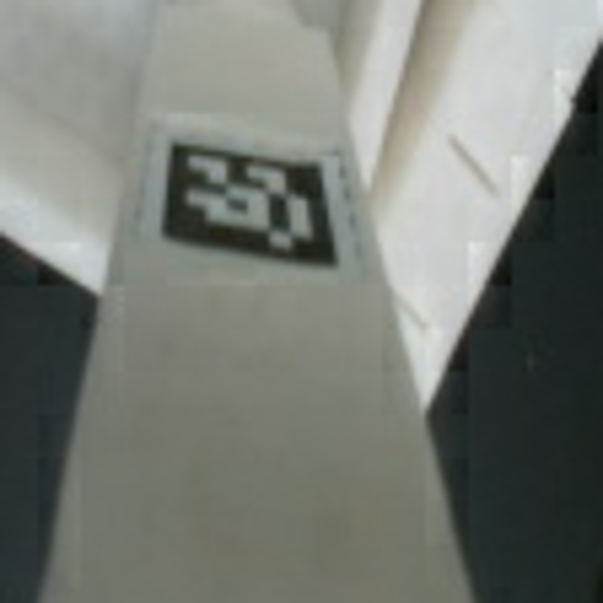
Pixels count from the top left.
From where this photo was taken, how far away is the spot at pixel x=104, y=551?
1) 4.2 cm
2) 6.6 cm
2)
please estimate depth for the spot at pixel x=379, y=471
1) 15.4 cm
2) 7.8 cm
2)
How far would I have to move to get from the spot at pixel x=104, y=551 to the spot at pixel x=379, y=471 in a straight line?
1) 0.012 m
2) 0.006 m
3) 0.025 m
3)
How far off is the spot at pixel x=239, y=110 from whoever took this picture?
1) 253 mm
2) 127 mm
2)
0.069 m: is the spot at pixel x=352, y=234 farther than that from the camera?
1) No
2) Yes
2)
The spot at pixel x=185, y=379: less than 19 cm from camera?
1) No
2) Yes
2)
